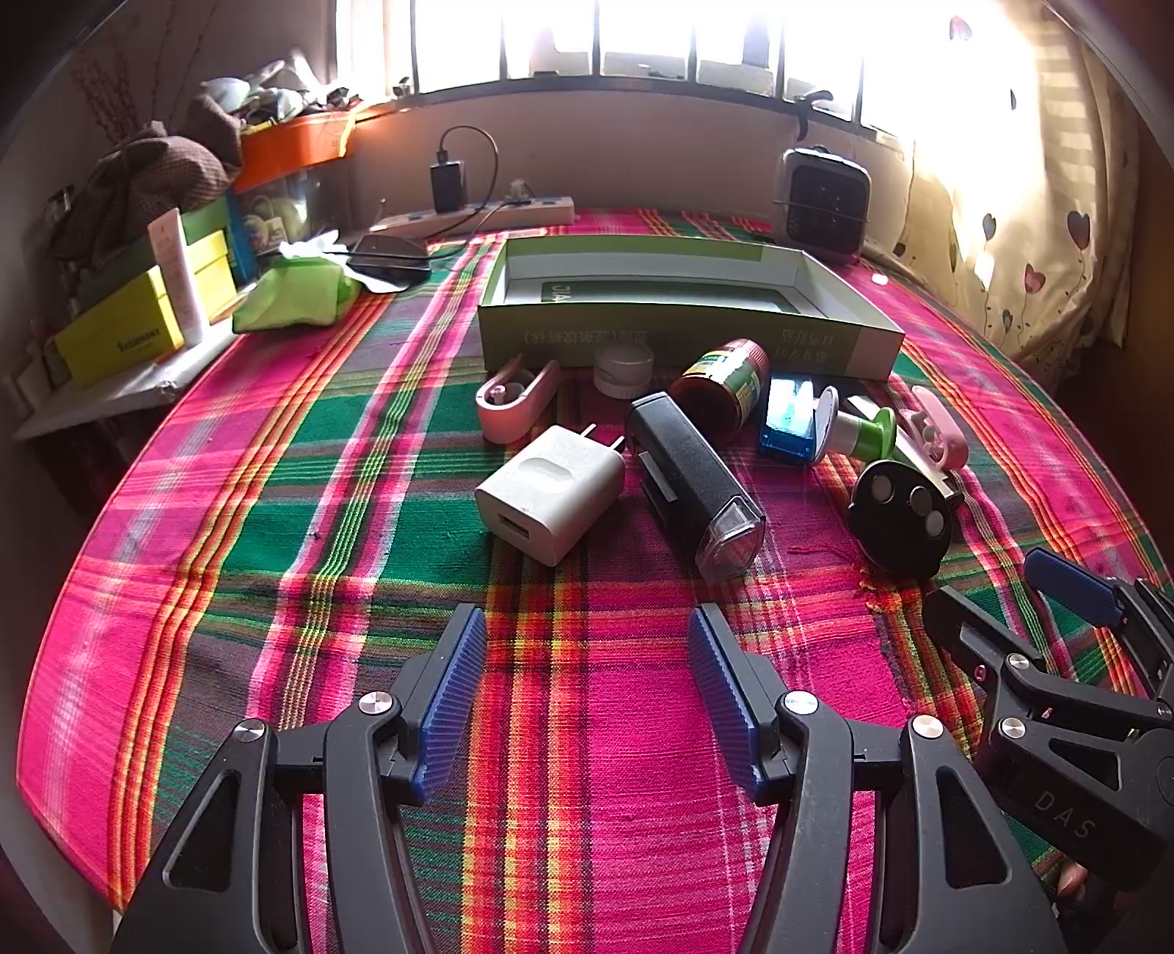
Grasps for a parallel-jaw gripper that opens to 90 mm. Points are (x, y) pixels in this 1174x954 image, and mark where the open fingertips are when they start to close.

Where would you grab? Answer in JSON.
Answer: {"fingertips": [[473, 473], [627, 569]]}

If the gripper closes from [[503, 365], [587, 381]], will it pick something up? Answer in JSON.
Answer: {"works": false, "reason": "slips"}

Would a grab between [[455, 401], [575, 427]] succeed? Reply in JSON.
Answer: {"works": true}

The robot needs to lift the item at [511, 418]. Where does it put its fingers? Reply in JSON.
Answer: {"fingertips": [[473, 398], [566, 414]]}

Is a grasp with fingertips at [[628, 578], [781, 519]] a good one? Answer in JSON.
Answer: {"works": true}

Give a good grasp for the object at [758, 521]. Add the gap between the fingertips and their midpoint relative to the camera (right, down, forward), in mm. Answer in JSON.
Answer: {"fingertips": [[613, 426], [761, 594]], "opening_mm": 87, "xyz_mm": [32, 0, 151]}

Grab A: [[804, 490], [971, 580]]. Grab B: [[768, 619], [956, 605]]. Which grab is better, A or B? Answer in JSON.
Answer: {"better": "A", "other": "misses"}

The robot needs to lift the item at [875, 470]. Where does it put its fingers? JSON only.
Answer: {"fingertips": [[824, 508], [951, 545]]}

